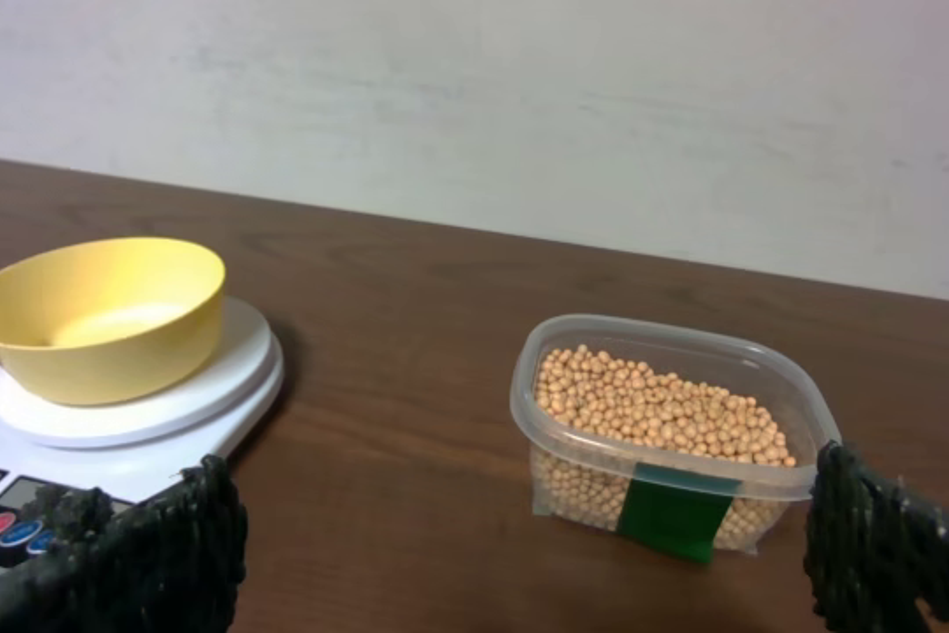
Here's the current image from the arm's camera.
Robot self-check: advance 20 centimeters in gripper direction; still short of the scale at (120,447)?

no

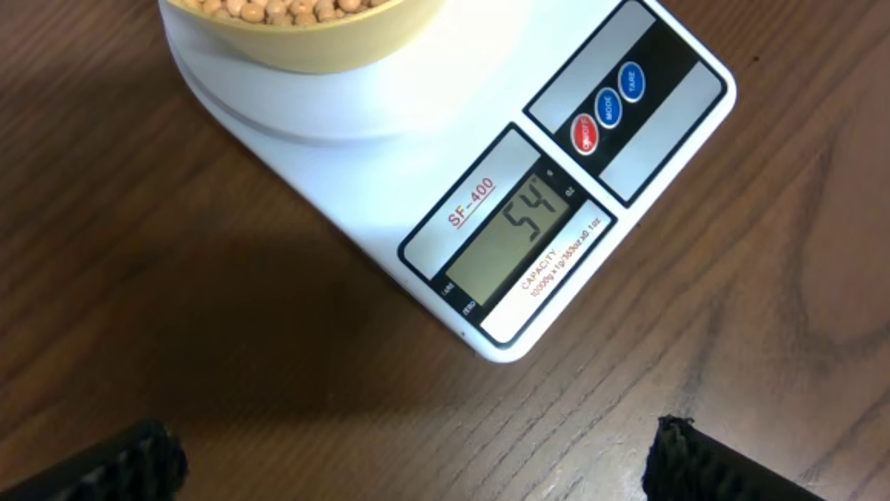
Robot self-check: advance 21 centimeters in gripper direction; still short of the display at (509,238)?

no

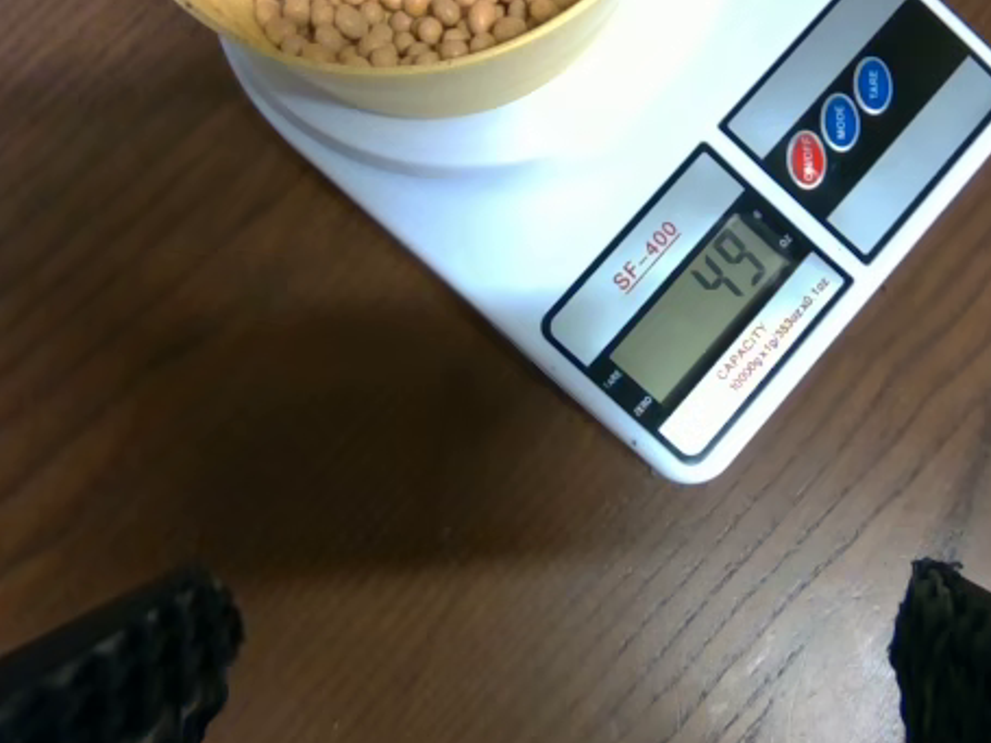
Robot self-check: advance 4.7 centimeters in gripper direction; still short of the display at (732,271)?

yes

